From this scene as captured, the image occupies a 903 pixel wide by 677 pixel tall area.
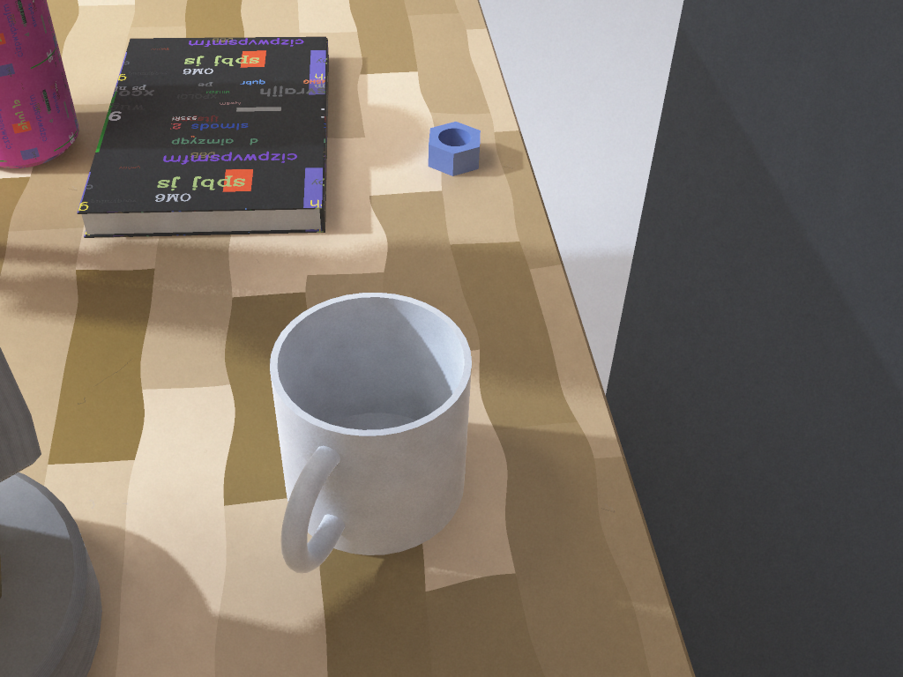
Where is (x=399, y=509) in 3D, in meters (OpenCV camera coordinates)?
(-0.021, 0.070, 0.424)

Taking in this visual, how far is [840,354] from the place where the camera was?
0.835 metres

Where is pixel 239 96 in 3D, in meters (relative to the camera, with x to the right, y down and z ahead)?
(-0.139, -0.159, 0.673)

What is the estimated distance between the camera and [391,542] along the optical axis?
17.30 inches

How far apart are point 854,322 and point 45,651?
65.1 centimetres

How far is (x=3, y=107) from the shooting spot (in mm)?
604

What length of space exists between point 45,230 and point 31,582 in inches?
10.61

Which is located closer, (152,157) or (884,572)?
(152,157)

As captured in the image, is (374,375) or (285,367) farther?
(374,375)

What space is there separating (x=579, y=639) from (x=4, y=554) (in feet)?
0.753

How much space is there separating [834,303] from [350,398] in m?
0.507

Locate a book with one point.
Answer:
(212, 139)

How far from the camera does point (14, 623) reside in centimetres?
37.7

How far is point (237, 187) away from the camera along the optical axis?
1.975 ft

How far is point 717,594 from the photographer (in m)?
1.154

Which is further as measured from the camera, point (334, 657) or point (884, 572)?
point (884, 572)

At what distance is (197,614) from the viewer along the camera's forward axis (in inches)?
16.58

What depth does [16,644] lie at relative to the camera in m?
0.371
